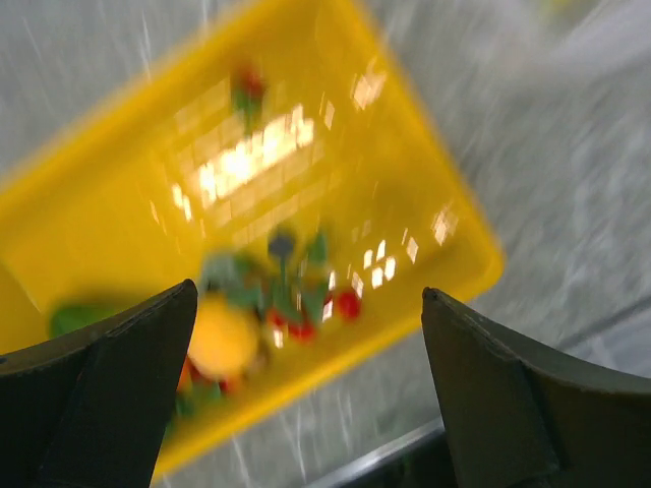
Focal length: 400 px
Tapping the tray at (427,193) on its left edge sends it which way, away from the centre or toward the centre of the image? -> away from the centre
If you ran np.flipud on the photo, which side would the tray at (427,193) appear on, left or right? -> right
